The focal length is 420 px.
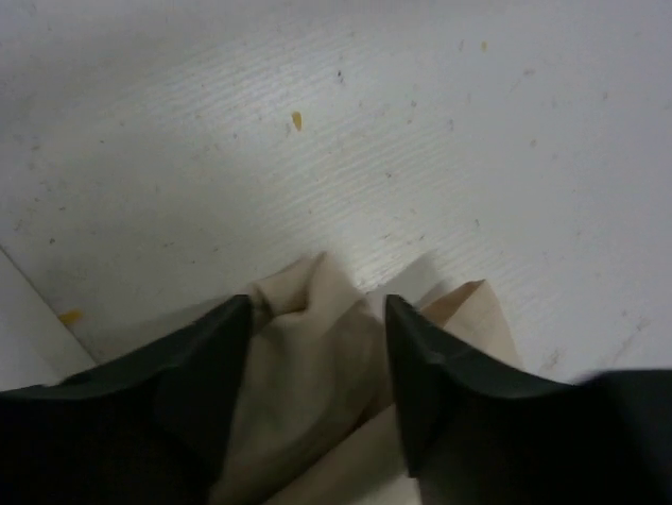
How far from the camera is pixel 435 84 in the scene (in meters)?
0.160

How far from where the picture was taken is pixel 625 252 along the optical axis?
0.218m

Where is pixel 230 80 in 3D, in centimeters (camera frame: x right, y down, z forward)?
(-3.4, -5.6, 13.5)

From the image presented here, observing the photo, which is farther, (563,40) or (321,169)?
(563,40)

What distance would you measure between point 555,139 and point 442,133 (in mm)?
60

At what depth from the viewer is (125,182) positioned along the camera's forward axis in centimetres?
13.1

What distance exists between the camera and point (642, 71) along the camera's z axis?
19.4 centimetres

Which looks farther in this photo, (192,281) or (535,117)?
(535,117)

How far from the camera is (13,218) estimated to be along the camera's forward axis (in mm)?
123

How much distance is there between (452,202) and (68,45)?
14.2 centimetres

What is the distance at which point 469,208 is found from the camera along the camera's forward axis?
7.00 inches

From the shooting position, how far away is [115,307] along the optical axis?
0.454 feet

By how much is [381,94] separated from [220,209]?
7.2cm

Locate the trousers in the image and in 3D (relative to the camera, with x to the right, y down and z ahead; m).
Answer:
(314, 370), at (-0.008, 0.043, 0.151)

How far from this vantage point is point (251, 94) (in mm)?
138

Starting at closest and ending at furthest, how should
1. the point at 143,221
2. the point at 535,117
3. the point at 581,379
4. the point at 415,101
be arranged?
the point at 143,221, the point at 415,101, the point at 535,117, the point at 581,379

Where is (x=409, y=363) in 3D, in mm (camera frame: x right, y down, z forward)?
(19, 29, 107)

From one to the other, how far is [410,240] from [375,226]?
0.017m
